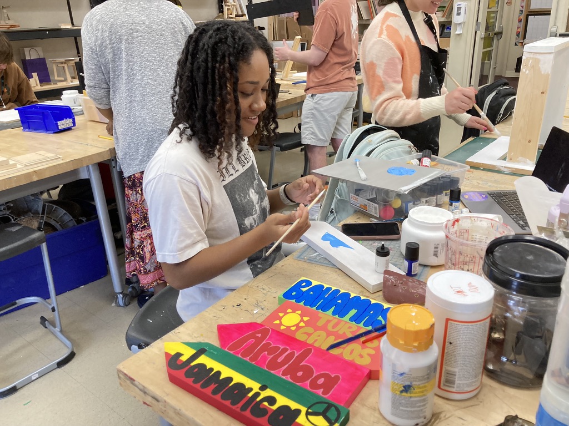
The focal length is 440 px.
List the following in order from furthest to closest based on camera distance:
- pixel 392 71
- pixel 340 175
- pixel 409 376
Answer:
pixel 392 71 > pixel 340 175 > pixel 409 376

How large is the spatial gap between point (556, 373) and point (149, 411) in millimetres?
1438

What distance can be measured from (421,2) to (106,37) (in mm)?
1188

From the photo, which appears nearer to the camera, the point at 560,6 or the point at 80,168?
the point at 80,168

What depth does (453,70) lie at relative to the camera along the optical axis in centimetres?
407

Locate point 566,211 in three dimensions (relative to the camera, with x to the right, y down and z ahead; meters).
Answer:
(0.53, 0.00, 0.83)

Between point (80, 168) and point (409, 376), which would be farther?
point (80, 168)

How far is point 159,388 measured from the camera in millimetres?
663

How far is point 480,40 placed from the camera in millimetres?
4195

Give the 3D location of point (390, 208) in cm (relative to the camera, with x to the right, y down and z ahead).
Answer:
(29, -1, 120)

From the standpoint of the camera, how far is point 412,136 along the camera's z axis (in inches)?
67.8

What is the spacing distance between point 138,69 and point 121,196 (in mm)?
689

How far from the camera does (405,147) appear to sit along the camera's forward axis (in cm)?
144

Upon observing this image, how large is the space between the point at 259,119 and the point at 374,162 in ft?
1.18

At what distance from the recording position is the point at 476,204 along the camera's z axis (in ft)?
4.06

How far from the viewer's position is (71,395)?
162 centimetres

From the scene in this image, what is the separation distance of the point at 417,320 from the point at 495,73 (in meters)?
6.71

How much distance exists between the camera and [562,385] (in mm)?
432

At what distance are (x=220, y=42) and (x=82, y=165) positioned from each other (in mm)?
1139

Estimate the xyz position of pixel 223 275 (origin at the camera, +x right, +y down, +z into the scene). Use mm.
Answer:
(-151, 155, 1080)

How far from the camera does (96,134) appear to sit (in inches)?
86.5

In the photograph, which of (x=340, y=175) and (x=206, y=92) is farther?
(x=340, y=175)

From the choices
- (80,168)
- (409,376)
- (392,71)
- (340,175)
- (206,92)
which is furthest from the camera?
(80,168)
